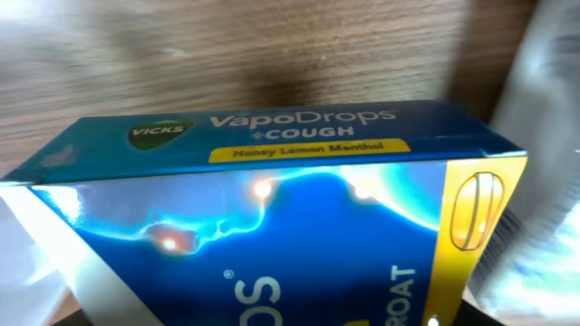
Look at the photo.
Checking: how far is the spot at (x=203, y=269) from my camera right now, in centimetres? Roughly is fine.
5 cm.
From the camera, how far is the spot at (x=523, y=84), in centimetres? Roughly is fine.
11 cm.
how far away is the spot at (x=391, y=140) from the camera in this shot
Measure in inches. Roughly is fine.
2 in.
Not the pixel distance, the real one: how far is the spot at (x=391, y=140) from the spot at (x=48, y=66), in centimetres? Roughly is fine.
12 cm.
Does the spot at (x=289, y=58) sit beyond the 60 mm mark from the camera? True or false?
True.
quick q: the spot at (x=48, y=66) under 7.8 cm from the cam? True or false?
False.
